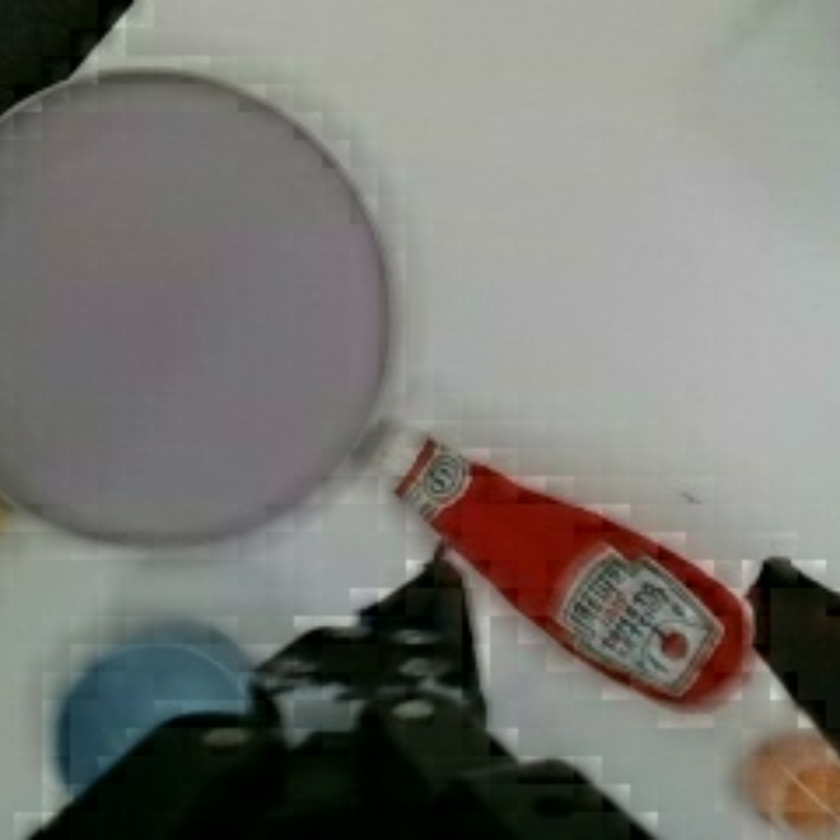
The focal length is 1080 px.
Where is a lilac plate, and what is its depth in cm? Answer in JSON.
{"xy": [152, 302], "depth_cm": 56.1}
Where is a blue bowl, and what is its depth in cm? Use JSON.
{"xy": [141, 698], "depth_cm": 54.8}
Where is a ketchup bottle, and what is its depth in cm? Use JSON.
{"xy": [579, 586], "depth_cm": 51.9}
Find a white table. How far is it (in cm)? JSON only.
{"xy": [736, 264], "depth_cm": 59.0}
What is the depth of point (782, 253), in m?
0.591
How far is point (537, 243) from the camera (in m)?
0.585
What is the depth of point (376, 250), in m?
0.571
